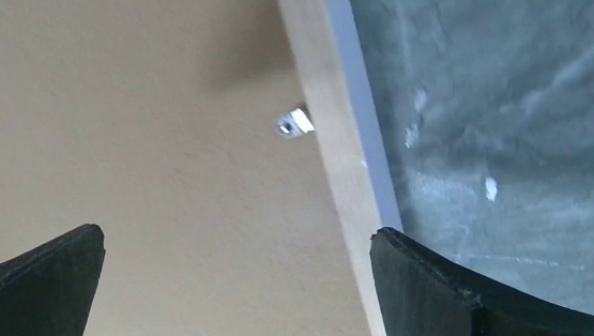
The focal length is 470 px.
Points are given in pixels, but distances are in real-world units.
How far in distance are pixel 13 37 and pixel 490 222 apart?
0.238 meters

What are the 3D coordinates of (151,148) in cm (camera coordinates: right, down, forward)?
(-7.1, -1.0, 22.1)

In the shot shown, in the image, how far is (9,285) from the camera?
8.8 cm

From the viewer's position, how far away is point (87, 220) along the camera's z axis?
0.268 metres

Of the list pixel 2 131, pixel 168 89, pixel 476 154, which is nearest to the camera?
pixel 476 154

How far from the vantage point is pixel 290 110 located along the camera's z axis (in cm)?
18.2

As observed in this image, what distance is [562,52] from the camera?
14.0cm

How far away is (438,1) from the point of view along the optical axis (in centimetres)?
14.6

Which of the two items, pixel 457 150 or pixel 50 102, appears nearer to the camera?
pixel 457 150

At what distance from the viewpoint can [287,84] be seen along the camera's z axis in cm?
17.7

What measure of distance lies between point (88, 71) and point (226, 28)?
83 mm

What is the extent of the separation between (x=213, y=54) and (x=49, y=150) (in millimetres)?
133

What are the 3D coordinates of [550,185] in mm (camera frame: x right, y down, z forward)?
(81, 6, 157)

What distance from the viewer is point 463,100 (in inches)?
6.13

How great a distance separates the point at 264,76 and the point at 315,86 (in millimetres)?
21

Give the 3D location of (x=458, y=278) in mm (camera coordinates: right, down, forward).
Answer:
(33, 23, 99)

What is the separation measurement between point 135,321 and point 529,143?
25.0 centimetres

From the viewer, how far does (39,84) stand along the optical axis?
23.4cm

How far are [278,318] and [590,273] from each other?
13.6 centimetres

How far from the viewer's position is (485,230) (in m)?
0.172

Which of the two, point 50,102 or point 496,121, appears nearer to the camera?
point 496,121

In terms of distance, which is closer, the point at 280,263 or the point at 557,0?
the point at 557,0

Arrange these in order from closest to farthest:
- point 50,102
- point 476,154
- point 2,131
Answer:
1. point 476,154
2. point 50,102
3. point 2,131
